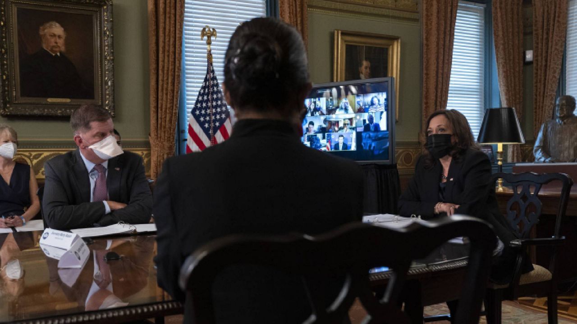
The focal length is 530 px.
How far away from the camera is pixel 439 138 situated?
10.9 feet

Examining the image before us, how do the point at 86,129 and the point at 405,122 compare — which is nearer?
the point at 86,129

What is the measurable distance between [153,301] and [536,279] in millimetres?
2256

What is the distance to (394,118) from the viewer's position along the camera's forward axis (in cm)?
643

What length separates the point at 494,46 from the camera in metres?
8.63

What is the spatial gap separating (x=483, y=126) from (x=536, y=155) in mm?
2263

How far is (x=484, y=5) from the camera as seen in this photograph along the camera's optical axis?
8.78 metres

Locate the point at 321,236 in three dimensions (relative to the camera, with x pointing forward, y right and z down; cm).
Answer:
(75, 5, 11)

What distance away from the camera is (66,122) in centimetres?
585

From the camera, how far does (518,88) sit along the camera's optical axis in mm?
8617

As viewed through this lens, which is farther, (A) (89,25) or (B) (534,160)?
(B) (534,160)

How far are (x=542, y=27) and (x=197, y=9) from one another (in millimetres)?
5689

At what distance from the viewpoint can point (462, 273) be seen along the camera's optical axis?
201 centimetres

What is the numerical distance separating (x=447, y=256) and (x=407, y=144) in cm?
598

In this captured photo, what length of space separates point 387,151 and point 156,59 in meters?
2.98

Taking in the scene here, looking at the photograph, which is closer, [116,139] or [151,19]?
[116,139]

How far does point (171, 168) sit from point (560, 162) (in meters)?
7.52

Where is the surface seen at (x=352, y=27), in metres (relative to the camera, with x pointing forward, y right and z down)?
(7.47, 0.91, -1.92)

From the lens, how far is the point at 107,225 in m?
2.97

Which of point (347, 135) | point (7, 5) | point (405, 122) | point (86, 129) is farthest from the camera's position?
point (405, 122)

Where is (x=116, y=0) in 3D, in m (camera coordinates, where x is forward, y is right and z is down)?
(6.05, -1.97, -1.86)

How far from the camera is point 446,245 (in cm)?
224

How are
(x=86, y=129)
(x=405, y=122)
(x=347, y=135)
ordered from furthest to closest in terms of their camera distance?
(x=405, y=122), (x=347, y=135), (x=86, y=129)
